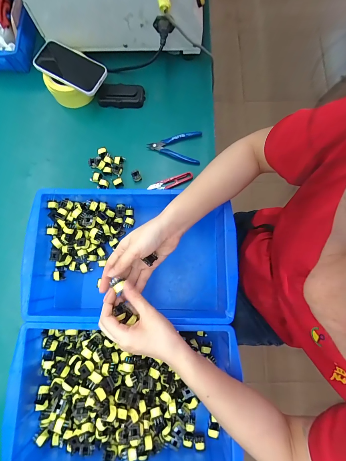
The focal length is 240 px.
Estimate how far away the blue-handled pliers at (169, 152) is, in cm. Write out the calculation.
Opposite edges: (147, 147), (202, 133)
Physical span parallel to the image plane ≈ 12.8 cm
Span in the image = √((202 − 147)² + (147 − 133)²) = 57 px
Distance from the camera = focal length × physical span ÷ span in the image = 240 × 12.8 ÷ 57 = 53.9 cm
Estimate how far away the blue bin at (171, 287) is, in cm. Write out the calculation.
Opposite edges: (22, 256), (237, 256)
Physical span parallel to the image plane ≈ 41.6 cm
Span in the image = 237 − 22 = 215 px
Distance from the camera = focal length × physical span ÷ span in the image = 240 × 41.6 ÷ 215 = 46.4 cm
